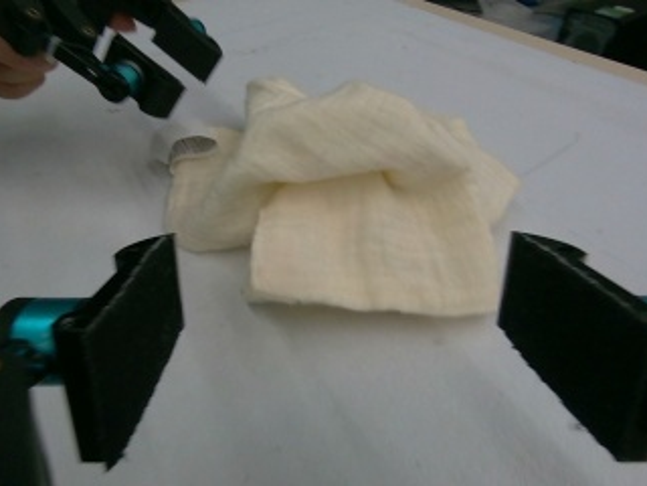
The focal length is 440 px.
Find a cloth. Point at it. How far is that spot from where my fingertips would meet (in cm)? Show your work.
Where the fingertips would meet: at (329, 268), depth ≈ 11.2 cm
Cloth: at (362, 203), depth ≈ 20.2 cm
Forward = object depth - fingertip depth = 20.2 - 11.2 = 9.0 cm
Right of the fingertips ≈ 2.2 cm
Down from the fingertips ≈ -2.4 cm
Straight-line distance = sqrt(forward^2 + right^2 + down^2) = sqrt(9.0^2 + 2.2^2 + (-2.4)^2) = 9.6 cm
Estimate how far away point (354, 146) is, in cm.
18.6
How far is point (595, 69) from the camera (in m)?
0.368
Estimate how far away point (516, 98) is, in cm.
33.7
